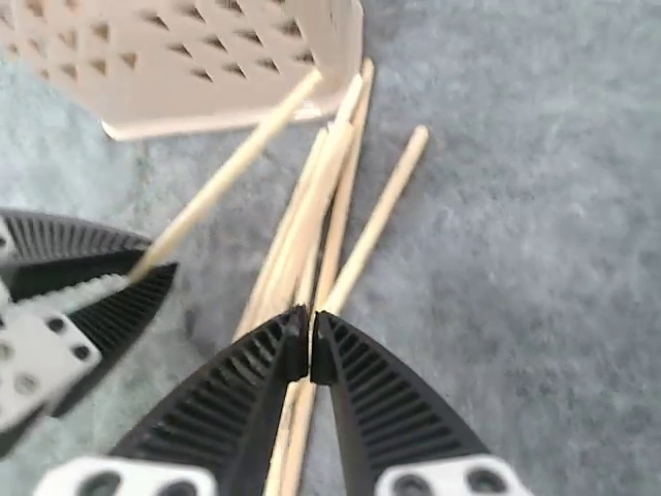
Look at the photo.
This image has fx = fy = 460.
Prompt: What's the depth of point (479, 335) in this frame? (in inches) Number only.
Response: 6.7

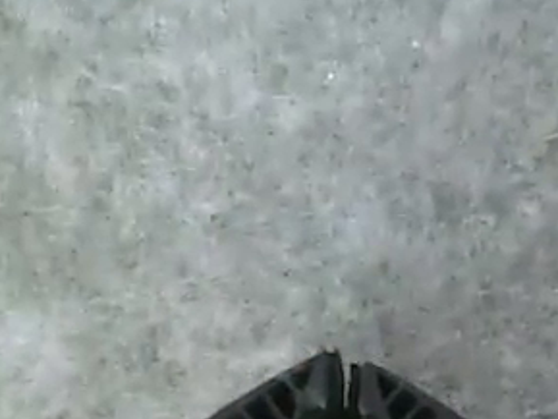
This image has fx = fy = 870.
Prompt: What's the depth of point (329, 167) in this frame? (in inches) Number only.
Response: 5.7

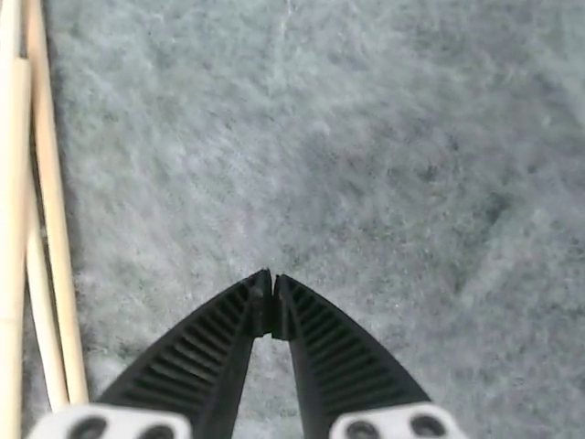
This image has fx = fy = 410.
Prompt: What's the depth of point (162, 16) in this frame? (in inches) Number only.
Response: 5.2

